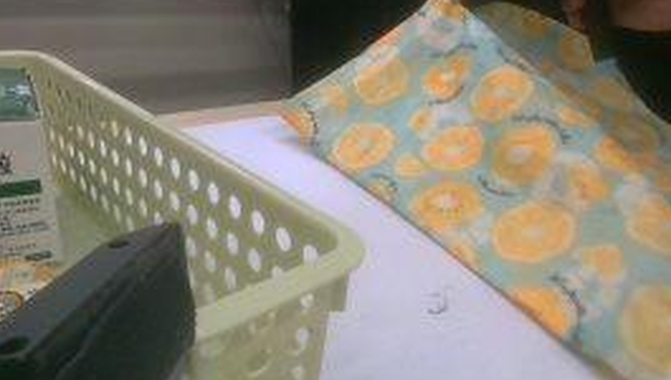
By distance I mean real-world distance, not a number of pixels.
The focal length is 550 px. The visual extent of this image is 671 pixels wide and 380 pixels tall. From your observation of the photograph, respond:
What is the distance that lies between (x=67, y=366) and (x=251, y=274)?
0.496ft

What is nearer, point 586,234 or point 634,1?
point 586,234

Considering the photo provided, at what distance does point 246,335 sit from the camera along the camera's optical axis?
15.0 centimetres

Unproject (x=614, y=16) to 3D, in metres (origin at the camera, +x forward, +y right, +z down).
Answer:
(0.456, 0.241, -0.150)

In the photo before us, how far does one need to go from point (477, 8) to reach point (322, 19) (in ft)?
3.448

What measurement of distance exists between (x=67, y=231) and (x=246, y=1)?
1.477m

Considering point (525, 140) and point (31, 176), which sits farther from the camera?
point (525, 140)

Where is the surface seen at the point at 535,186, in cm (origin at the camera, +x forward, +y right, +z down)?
(33.6, 12.7, -0.2)

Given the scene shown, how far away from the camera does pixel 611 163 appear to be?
0.319 metres

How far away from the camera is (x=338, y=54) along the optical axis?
155.1 cm

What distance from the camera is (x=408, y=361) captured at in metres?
0.238

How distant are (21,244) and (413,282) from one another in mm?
193

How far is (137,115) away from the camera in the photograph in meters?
0.261

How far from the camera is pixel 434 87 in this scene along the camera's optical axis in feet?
1.396

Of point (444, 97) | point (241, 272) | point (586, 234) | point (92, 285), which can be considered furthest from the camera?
point (444, 97)

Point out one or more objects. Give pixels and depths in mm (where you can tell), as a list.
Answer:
- cloth [512,186]: 346 mm
- basket [272,272]

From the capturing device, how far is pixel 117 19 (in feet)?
4.815

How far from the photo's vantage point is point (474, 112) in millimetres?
392
